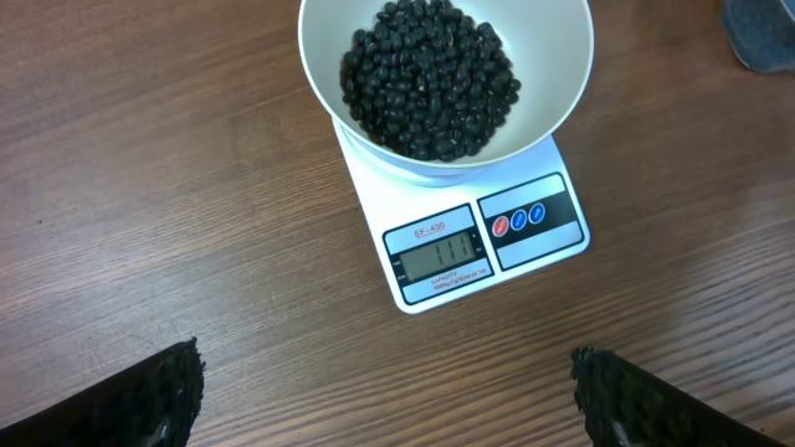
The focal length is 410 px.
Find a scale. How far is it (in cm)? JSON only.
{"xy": [470, 230], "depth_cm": 29.2}
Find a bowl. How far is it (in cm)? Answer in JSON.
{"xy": [542, 26], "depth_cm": 26.5}
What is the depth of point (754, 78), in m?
0.34
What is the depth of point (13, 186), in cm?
30.9
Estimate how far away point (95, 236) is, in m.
0.30
